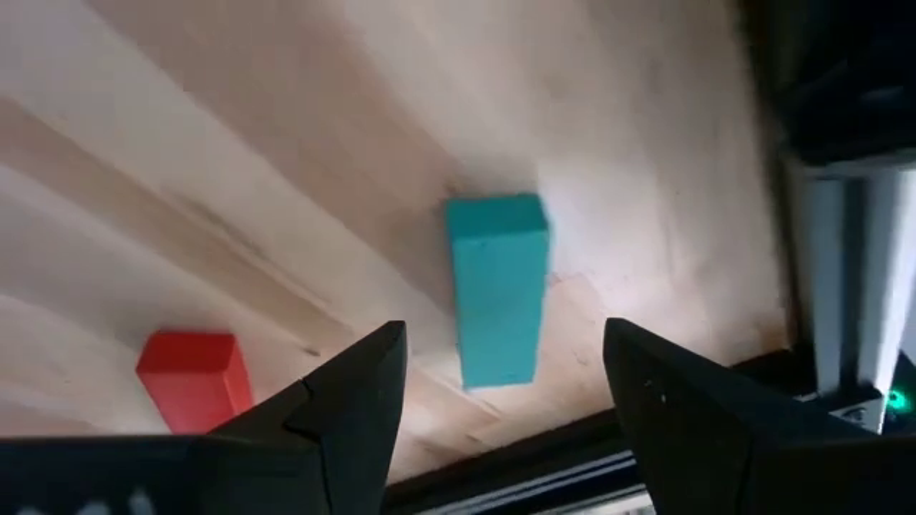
Question: After rotating the image a quarter turn to the left, would the red block at (192, 372) sit below or above the teal-green block at (497, 226)?
Answer: Below.

Question: Treating the image as a 2D array with row 0 at the bottom, is the teal-green block at (497, 226) in a lower-numbered row than the red block at (192, 372)?
Answer: No.

Question: If the image were mistakenly rotated 180 degrees, which side of centre would the red block at (192, 372) land on, left or right?
Answer: Right.

